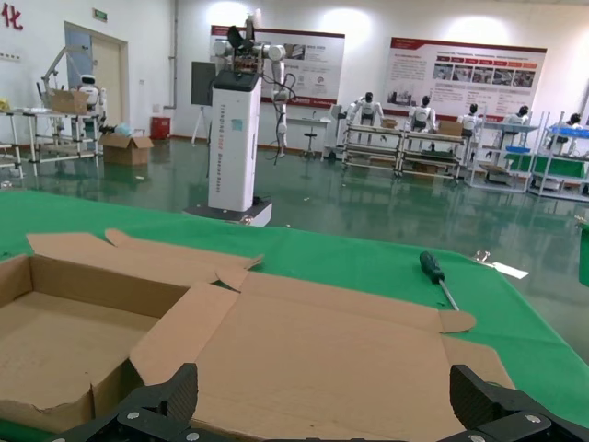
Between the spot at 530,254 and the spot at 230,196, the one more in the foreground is the spot at 230,196.
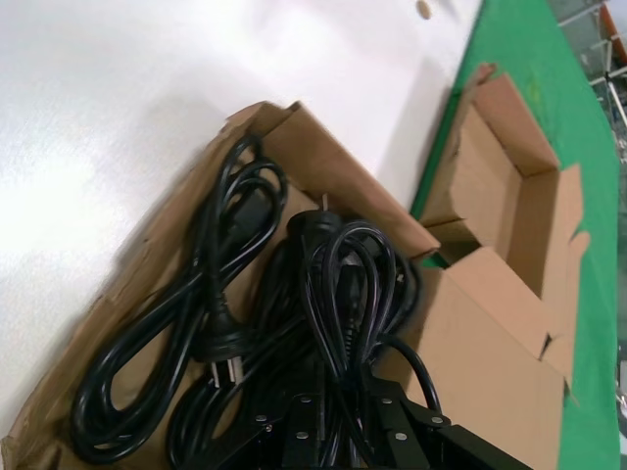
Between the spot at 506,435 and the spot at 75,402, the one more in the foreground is the spot at 75,402.
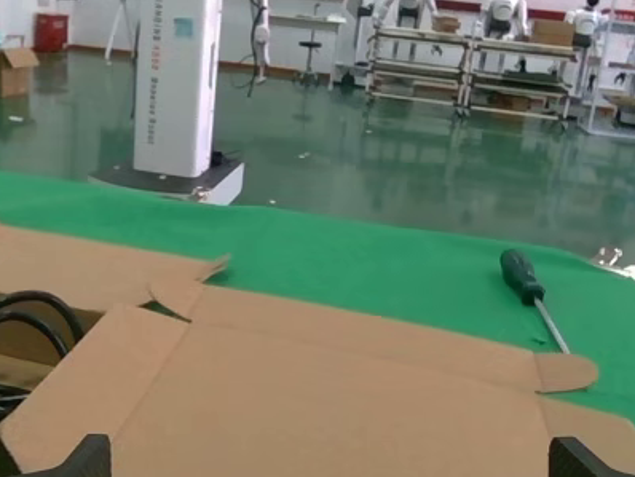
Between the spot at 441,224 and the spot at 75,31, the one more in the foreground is the spot at 441,224.
